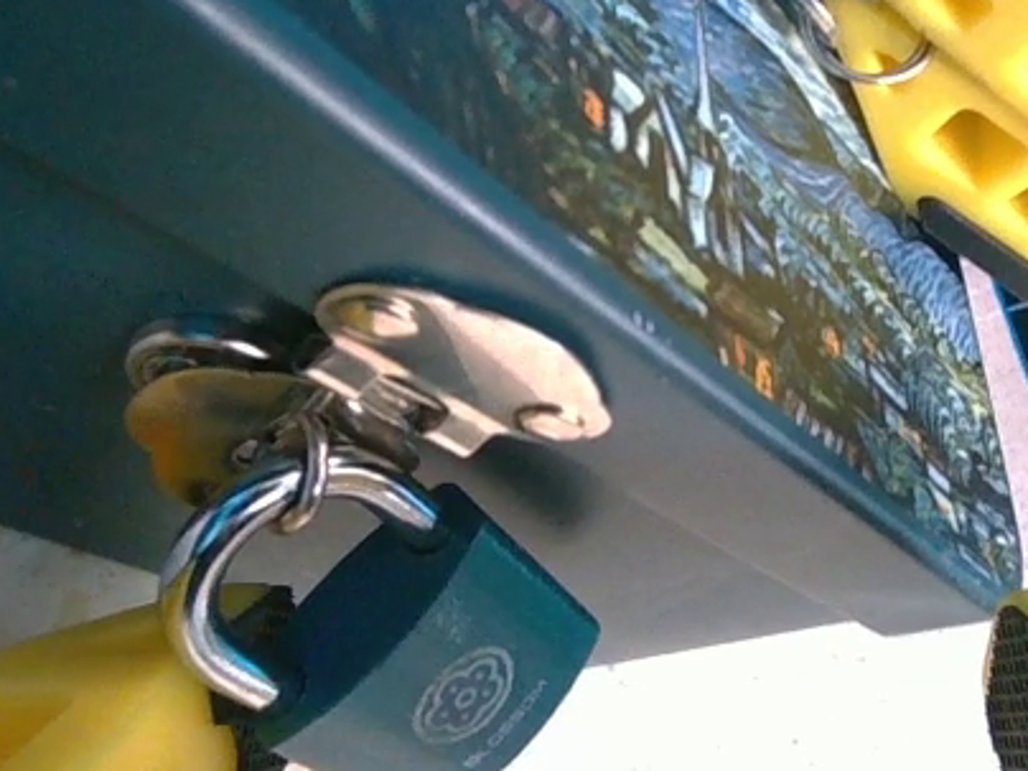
the padlock at (423, 665) width estimate (centimetres):
2.4
the padlock at (423, 665) z-depth (centimetres):
7.8
